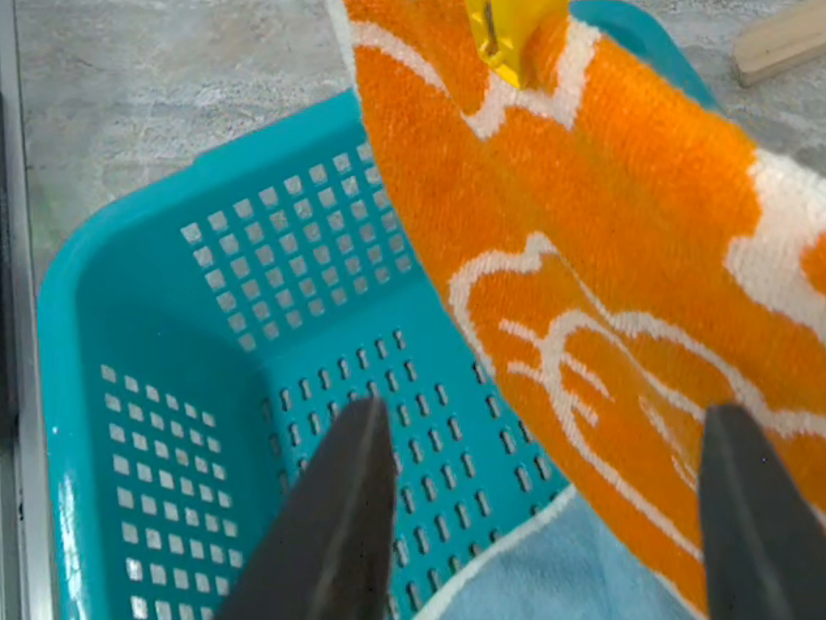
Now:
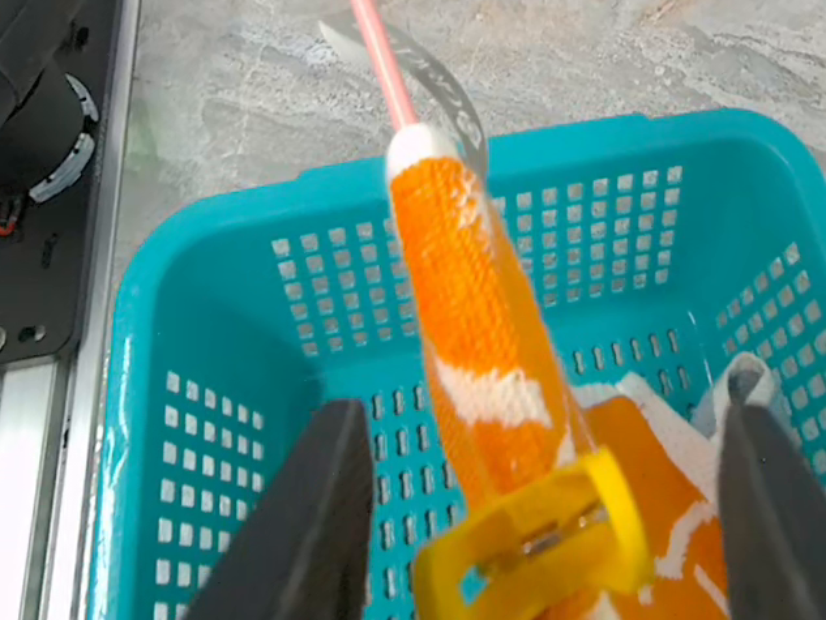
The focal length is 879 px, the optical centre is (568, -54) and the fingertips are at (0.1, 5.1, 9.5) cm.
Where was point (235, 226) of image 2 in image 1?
[142, 219]
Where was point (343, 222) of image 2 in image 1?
[247, 192]
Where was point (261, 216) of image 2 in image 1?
[166, 203]
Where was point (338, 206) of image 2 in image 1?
[241, 174]
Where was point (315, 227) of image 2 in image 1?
[222, 203]
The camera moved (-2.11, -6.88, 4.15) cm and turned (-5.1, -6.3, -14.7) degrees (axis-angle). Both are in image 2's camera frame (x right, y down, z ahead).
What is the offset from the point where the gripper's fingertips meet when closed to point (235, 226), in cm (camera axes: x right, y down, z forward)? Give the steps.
Same point in image 1: (142, 219)
Lens distortion: small
Corrected for the turn = (142, 219) rotated by (5.1, 6.3, 14.7) degrees = (220, 29)
Disparity in y = 29 - 226 = -197 px
Pixels from centre = 29 - (-54) = 83 px
Depth = (focal length * move down - pixels from centre * move ahead) / disparity = (879 * (-6.88) - 83 * 4.15) / (-197) = (-6047.52 - 344.45) / (-197) = -6391.97 / (-197) = 32.4 cm
Right of the camera ~ -12.3 cm
Down from the camera ~ 9.6 cm
From the fingertips = (right, down, depth) - fingertips = (-12.3, 9.6, 32.4) - (0.1, 5.1, 9.5) = (-12.4, 4.5, 22.9) cm
Between the fingers? no
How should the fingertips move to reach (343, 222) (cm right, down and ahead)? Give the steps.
Same point in image 1: (247, 192)
Lens distortion: small
Corrected for the turn = (247, 192) rotated by (5.1, 6.3, 14.7) degrees = (317, 31)
Disparity in y = 31 - 222 = -191 px
Pixels from centre = 31 - (-54) = 85 px
Depth = (focal length * move down - pixels from centre * move ahead) / disparity = (879 * (-6.88) - 85 * 4.15) / (-191) = (-6047.52 - 352.75) / (-191) = -6400.27 / (-191) = 33.5 cm
Right of the camera ~ -8.6 cm
Down from the camera ~ 9.8 cm
From the fingertips = (right, down, depth) - fingertips = (-8.6, 9.8, 33.5) - (0.1, 5.1, 9.5) = (-8.7, 4.7, 24.0) cm
Between the fingers? no
